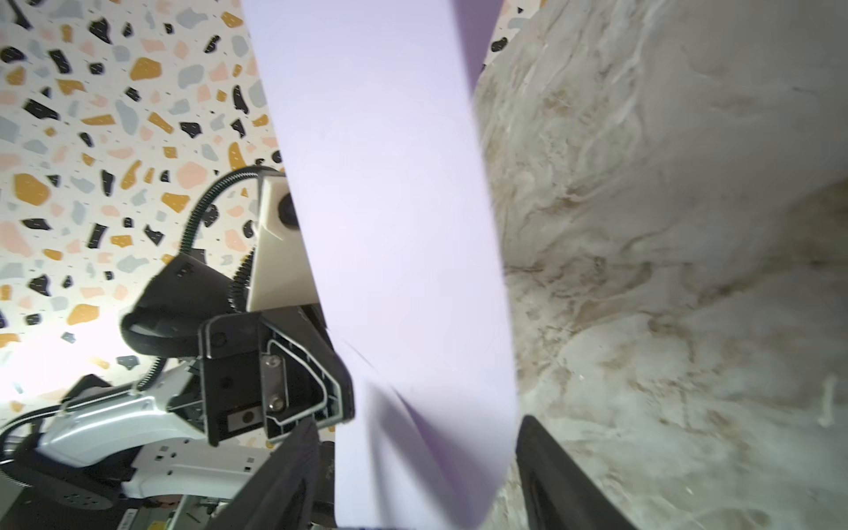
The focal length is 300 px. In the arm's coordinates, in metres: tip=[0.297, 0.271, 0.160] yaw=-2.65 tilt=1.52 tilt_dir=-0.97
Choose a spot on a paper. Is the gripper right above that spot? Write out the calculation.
Paper: at (366, 69)
Spot straight below the gripper: (719, 508)
Error right in the picture ≈ 0.080 m (measured in the arm's xy plane; from this camera angle, the point appears left of the landing spot)
Error up in the picture ≈ 0.008 m
Picture right, in the arm's axes = (cos(yaw), sin(yaw)) = (cos(-2.65), sin(-2.65)) = (-0.882, -0.472)
Picture up, in the arm's axes = (-sin(yaw), cos(yaw)) = (0.472, -0.882)
Move = error right × picture right + error up × picture up = 0.080 × (-0.882, -0.472) + 0.008 × (0.472, -0.882) = (-0.067, -0.045) m
Target = tip + move = (0.297, 0.271) + (-0.067, -0.045) = (0.230, 0.226) m
Length of the move = √((-0.067)² + (-0.045)²) = 0.081 m
Lined up (within 0.02 m)? 0.081 ≥ 0.02, so no
